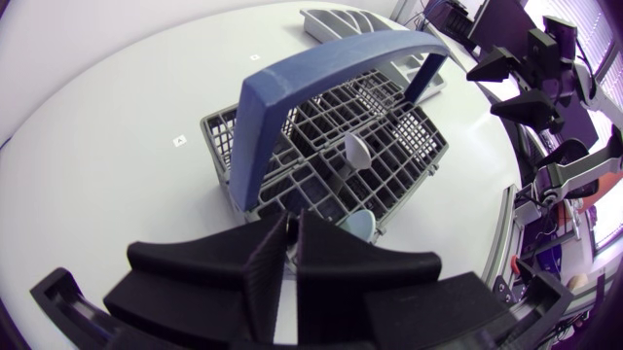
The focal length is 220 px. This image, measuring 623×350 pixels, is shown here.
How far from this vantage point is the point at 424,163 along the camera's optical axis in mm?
190

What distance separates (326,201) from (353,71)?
3.83 inches

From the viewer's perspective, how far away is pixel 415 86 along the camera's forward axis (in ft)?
0.64

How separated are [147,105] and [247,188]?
0.31 metres

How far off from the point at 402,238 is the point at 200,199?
0.27 meters

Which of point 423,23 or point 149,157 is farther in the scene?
point 423,23

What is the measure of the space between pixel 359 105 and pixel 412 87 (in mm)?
62

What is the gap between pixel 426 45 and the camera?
114mm

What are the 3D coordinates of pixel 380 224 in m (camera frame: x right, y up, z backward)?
(0.056, -0.047, -0.148)

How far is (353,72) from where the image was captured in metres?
0.08

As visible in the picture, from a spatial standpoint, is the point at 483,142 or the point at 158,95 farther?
the point at 483,142

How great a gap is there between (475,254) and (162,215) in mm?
498

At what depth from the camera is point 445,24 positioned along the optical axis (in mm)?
939

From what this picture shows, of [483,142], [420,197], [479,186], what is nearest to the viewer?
[420,197]

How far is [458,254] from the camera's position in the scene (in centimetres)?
27.5

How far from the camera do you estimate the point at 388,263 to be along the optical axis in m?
0.04

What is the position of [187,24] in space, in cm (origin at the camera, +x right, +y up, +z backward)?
(-29.9, 34.9, -44.0)

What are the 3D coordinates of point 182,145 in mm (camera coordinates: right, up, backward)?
(-166, 19, -275)

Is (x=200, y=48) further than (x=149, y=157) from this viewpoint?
Yes

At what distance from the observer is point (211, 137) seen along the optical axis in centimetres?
15.9

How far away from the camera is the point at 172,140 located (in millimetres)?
275

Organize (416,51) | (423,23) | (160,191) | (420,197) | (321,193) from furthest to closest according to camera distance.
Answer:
(423,23) → (420,197) → (160,191) → (321,193) → (416,51)

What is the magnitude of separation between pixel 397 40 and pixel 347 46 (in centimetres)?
3.9
